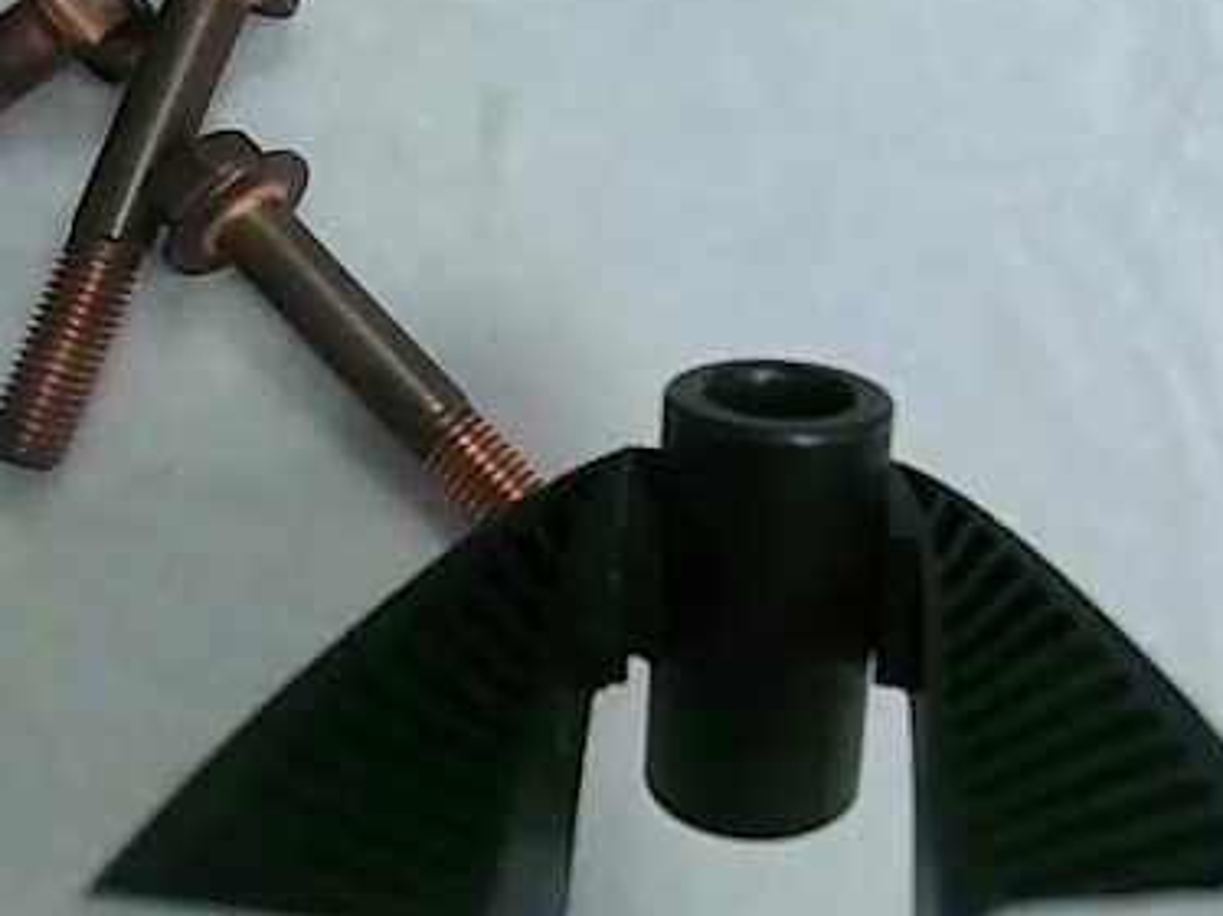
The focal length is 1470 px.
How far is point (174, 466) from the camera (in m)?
0.19
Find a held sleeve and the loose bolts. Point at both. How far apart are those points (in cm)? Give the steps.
Held sleeve: at (776, 619), depth ≈ 12.6 cm
Loose bolts: at (129, 191), depth ≈ 18.4 cm
Gap across the image ≈ 9.1 cm
Depth gap = 18.4 − 12.6 = 5.8 cm
Total distance = √(gap across the image² + depth gap²) = √(9.1² + 5.8²) = 10.8 cm
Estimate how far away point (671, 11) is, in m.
0.20
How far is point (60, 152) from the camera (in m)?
0.20
